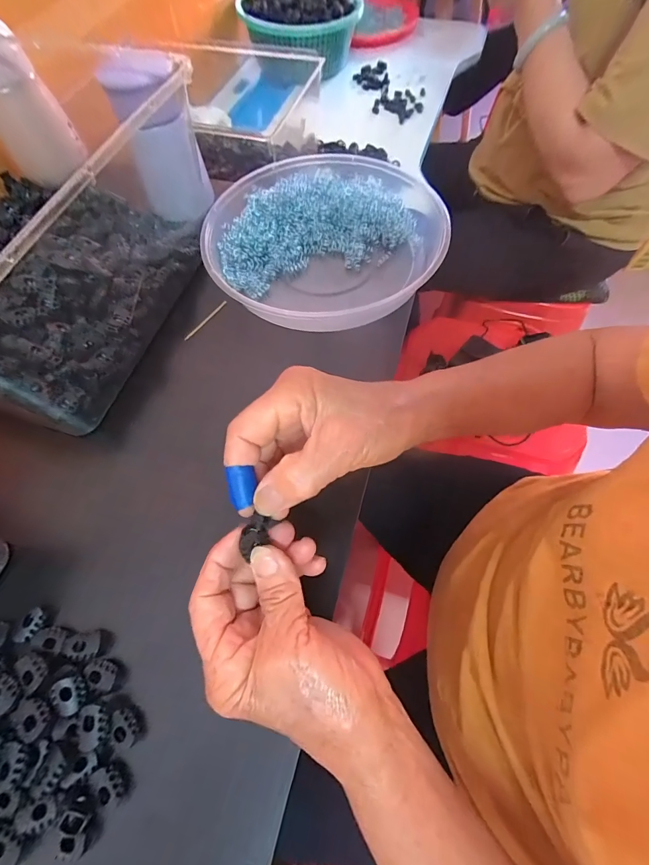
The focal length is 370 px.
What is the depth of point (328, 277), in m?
0.36
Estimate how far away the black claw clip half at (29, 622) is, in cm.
24.2
